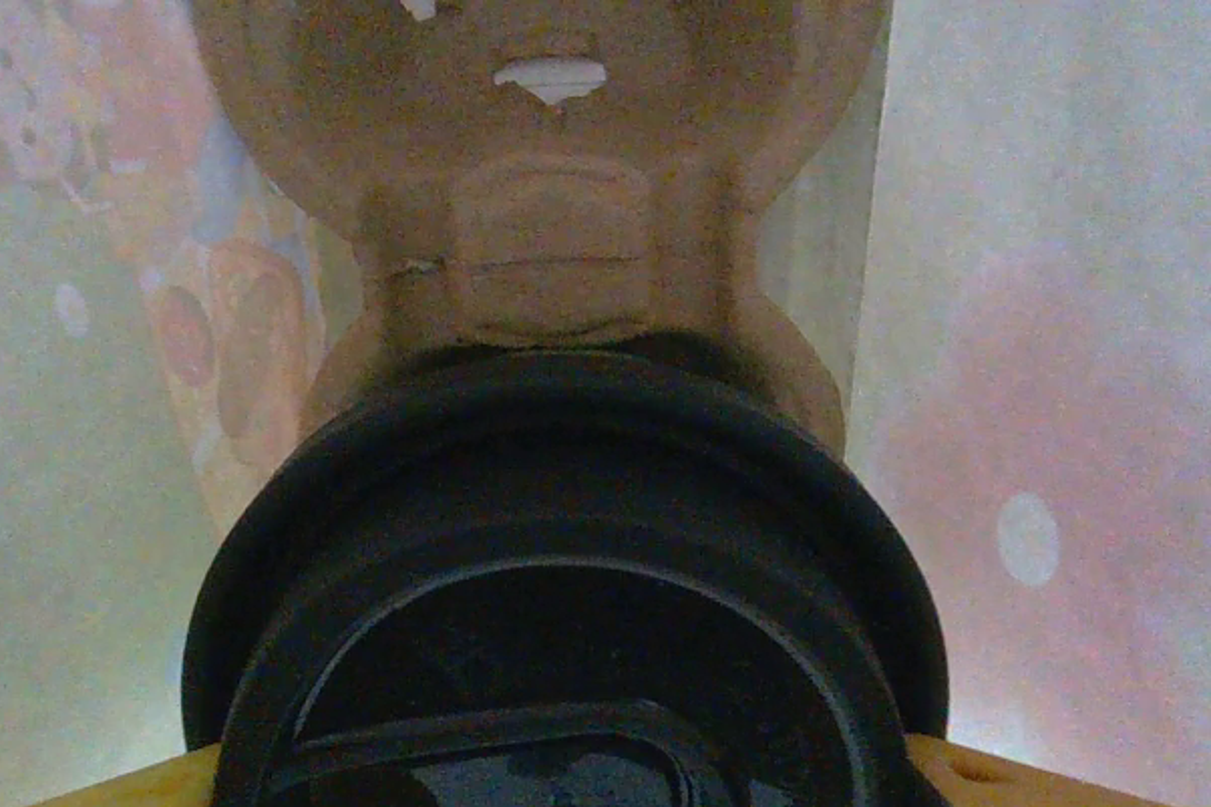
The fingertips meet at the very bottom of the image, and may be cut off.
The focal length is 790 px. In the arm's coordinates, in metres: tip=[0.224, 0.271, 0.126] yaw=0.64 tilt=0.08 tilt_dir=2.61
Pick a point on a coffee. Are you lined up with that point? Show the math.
Coffee: pixel (568, 546)
Where the gripper would land: (570, 783)
Offset right in the image ≈ 0.000 m
Offset up in the image ≈ 0.037 m
Image right, in the arm's axes = (cos(yaw), sin(yaw)) = (cos(0.64), sin(0.64)) = (0.802, 0.597)
Image up, in the arm's axes = (-sin(yaw), cos(yaw)) = (-0.597, 0.802)
Move = offset right × image right + offset up × image up = 0.000 × (0.802, 0.597) + 0.037 × (-0.597, 0.802) = (-0.022, 0.030) m
Target = tip + move = (0.224, 0.271) + (-0.022, 0.030) = (0.202, 0.301) m
Length of the move = √((-0.022)² + 0.030²) = 0.037 m
Lined up (within 0.02 m)? 0.037 ≥ 0.02, so no
